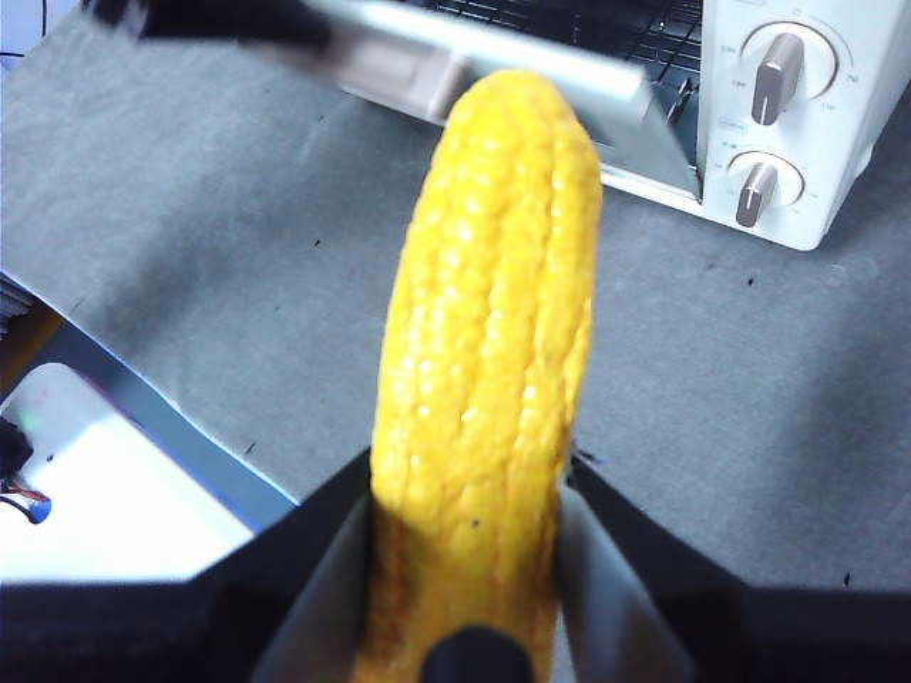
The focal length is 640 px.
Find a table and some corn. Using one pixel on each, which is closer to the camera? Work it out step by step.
Table: pixel (212, 214), depth ≈ 52.7 cm
Corn: pixel (491, 286), depth ≈ 10.2 cm
Compare the depths: 10.2 < 52.7
Closer: corn
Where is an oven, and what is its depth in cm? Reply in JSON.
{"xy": [812, 141], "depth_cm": 28.0}
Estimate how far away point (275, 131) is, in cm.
54.7
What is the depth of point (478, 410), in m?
0.10
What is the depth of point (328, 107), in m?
0.54
